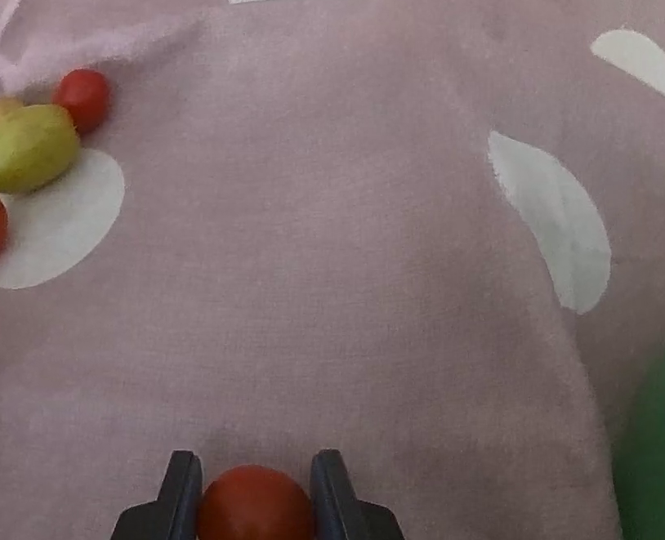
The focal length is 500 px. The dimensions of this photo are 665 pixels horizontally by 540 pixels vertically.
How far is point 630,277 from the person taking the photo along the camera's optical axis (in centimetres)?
16.1

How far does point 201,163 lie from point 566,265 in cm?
13.3

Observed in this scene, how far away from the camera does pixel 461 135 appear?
0.491 ft

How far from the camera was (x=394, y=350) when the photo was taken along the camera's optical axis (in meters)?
0.140

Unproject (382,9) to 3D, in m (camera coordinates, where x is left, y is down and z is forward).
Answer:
(-0.025, -0.112, 0.195)

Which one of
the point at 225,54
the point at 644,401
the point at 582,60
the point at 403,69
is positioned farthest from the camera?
the point at 582,60

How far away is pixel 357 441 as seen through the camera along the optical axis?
12.8 centimetres

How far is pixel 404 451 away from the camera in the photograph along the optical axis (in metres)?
0.125

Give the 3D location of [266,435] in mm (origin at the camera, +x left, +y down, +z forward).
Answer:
(17, 44, 129)

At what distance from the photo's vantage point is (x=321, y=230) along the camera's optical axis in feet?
0.540

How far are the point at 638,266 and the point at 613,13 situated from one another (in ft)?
0.610

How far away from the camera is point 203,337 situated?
0.145 meters

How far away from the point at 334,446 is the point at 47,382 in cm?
9.0

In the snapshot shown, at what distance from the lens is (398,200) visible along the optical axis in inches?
6.18

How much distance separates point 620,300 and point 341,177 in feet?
0.349

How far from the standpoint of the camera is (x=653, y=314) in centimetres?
15.4

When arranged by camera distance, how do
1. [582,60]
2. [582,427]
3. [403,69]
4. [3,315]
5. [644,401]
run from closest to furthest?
[582,427] → [644,401] → [3,315] → [403,69] → [582,60]

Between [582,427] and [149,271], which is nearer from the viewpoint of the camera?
[582,427]

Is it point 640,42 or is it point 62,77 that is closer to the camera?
point 62,77

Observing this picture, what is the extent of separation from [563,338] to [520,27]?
204 mm

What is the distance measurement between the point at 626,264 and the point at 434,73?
9.6 cm

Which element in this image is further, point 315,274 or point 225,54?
point 225,54

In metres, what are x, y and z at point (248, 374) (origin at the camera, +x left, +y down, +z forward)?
(0.024, 0.030, 0.139)
